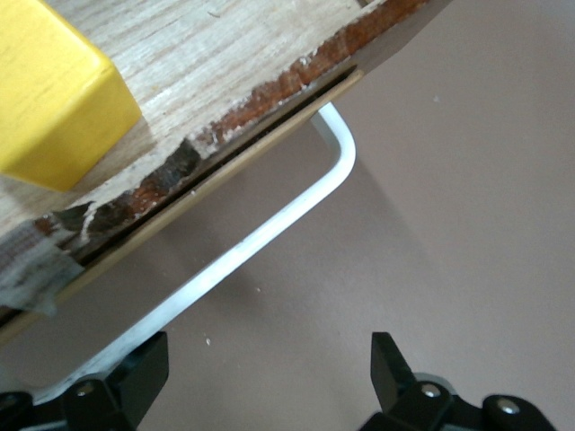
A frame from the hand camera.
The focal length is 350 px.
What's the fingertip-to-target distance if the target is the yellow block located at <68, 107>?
12.7 centimeters.

